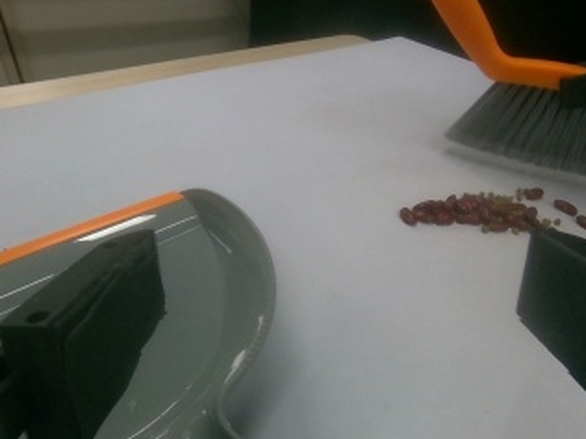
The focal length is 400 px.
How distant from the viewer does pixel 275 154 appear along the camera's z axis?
0.320 m

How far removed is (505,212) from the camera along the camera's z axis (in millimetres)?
287

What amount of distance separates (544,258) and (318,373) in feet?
0.391

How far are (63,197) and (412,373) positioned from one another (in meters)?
0.226

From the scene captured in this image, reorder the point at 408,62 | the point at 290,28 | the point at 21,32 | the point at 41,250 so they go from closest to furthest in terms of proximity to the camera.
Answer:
1. the point at 41,250
2. the point at 408,62
3. the point at 21,32
4. the point at 290,28

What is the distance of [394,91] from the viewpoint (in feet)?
1.510

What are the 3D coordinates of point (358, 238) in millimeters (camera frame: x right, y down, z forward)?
(41, 12, 251)

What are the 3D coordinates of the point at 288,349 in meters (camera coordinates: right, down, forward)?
(-0.002, 0.060, 0.185)

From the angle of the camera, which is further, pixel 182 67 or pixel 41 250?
pixel 182 67

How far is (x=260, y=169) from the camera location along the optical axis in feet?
0.991

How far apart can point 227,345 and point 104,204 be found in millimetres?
129

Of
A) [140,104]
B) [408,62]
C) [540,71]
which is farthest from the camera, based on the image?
[408,62]

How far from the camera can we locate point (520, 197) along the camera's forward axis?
1.001ft

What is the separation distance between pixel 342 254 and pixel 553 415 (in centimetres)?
12.6

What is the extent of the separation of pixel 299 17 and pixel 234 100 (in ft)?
4.057

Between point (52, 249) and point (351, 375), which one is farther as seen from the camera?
point (52, 249)

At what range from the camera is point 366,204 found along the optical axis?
0.280m

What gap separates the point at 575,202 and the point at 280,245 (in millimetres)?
242

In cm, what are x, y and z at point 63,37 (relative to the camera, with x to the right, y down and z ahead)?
(-73.8, -58.6, 130.4)

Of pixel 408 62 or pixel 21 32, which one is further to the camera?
pixel 21 32

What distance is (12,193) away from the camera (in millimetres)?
250

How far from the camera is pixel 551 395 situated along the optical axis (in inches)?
7.05

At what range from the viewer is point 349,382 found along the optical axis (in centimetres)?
17.5
